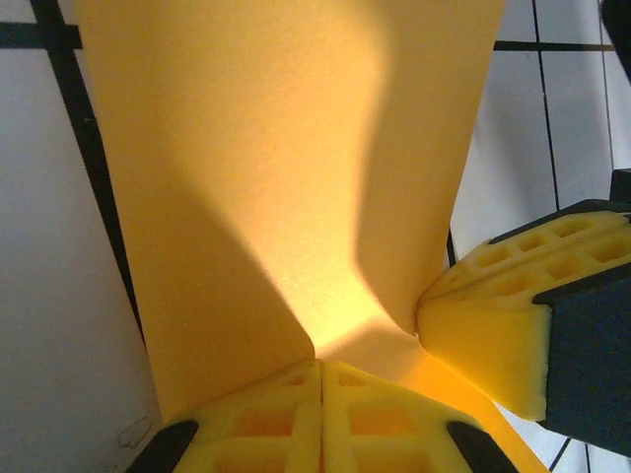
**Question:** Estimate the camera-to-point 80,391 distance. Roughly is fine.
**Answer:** 66 millimetres

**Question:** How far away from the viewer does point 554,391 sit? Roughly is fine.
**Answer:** 95 millimetres

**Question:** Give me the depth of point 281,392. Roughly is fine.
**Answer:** 74 millimetres

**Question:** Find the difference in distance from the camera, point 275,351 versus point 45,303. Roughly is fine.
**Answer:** 23 millimetres

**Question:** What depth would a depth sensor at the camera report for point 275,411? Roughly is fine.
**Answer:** 71 millimetres

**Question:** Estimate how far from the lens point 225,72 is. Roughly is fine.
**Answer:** 72 millimetres

